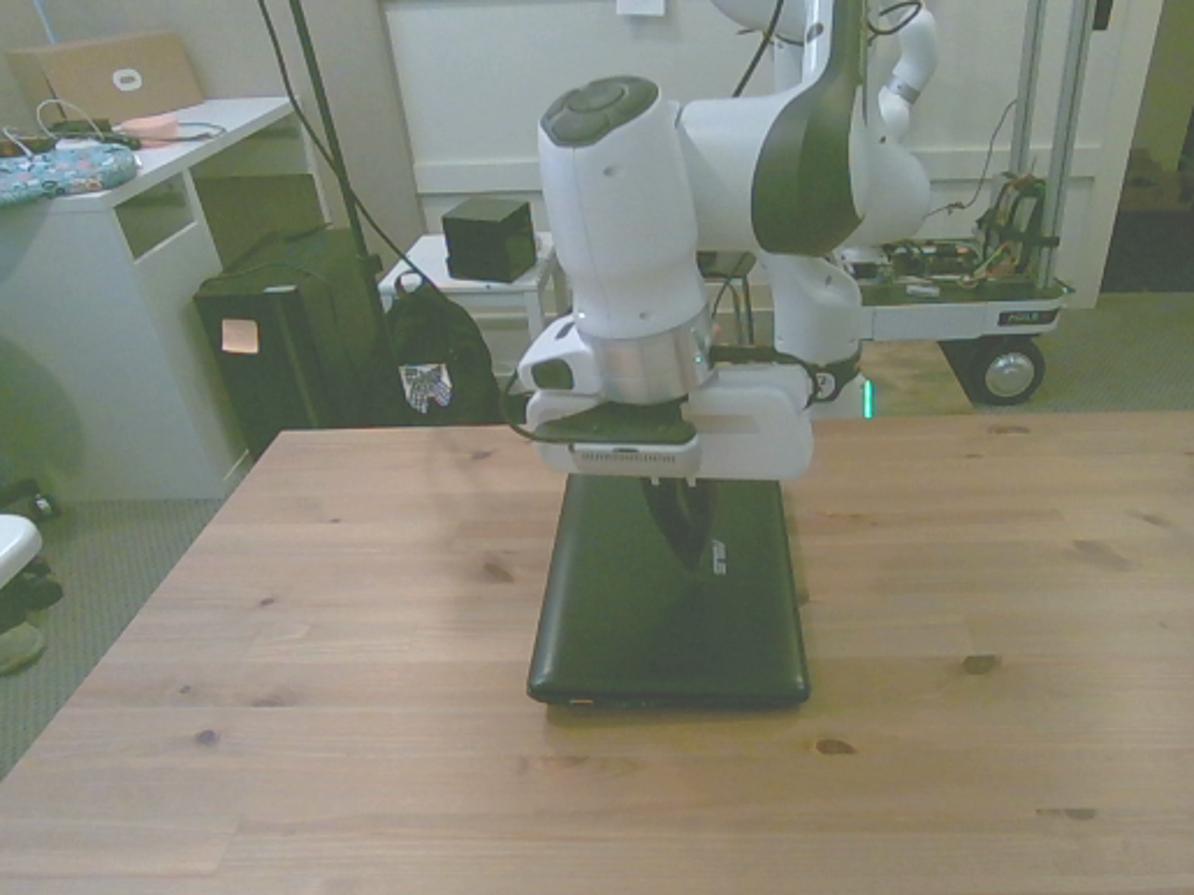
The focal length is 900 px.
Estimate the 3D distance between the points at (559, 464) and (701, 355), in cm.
15.0
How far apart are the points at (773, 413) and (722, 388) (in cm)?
3.7
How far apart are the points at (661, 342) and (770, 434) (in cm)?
9.8
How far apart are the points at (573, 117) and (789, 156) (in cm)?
12.7
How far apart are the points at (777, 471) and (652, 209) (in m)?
0.195
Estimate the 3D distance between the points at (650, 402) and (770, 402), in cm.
7.7
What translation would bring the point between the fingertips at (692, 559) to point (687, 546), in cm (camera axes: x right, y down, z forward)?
-0.4, -1.2, -2.4
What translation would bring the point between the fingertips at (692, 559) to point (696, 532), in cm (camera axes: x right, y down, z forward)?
0.3, -2.4, -3.6
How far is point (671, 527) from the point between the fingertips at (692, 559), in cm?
4.5
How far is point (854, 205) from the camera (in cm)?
54.3
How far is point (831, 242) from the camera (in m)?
0.559
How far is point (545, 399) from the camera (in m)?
0.610
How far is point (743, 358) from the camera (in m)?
0.573
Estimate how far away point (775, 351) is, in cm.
56.7
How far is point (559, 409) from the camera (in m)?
0.627
